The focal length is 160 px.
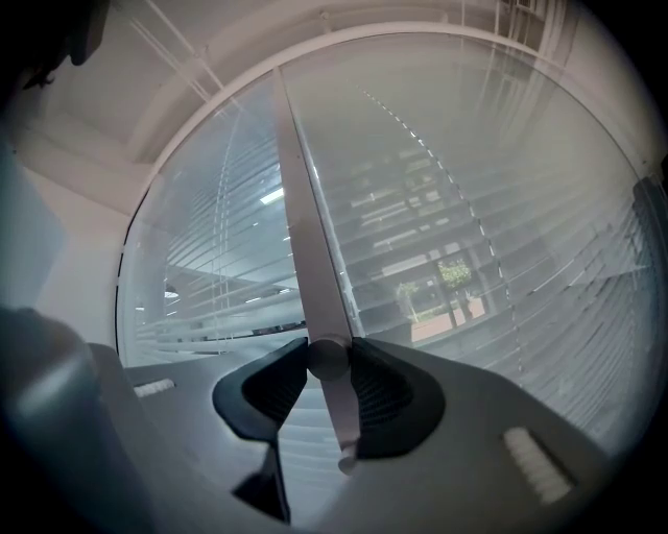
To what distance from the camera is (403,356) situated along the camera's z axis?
66mm

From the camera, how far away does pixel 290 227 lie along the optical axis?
129mm

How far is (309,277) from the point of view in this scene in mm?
118

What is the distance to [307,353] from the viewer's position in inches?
3.92

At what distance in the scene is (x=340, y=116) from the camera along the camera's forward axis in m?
0.186

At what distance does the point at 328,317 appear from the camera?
0.364 feet

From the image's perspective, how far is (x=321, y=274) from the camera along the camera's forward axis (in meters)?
0.117
